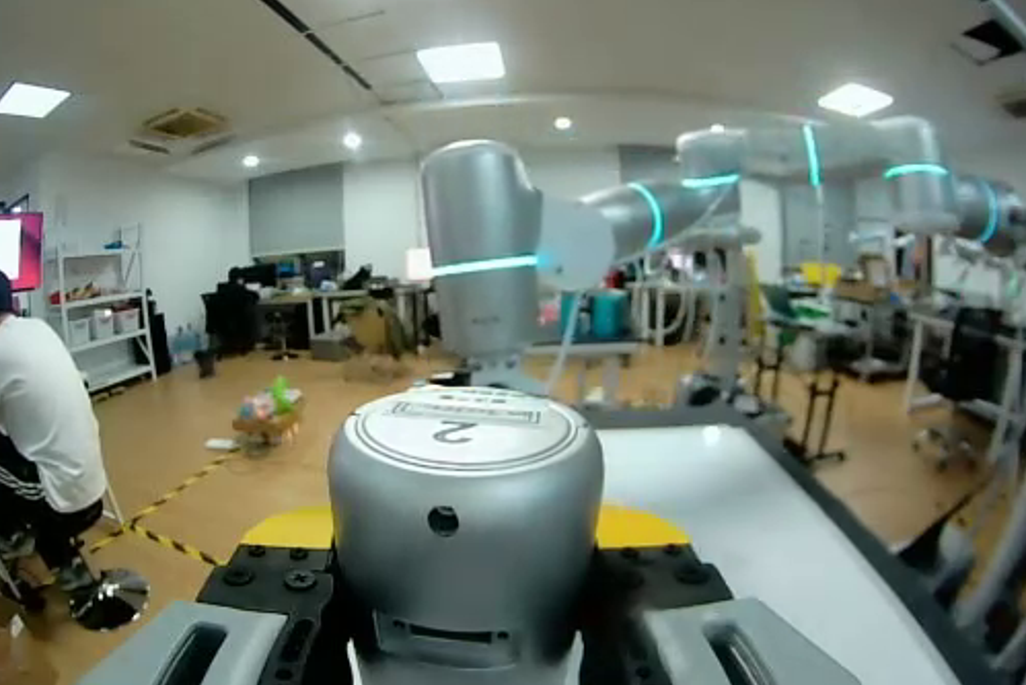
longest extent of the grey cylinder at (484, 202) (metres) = 0.194
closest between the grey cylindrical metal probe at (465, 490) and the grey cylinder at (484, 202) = grey cylindrical metal probe
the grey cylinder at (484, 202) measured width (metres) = 0.092
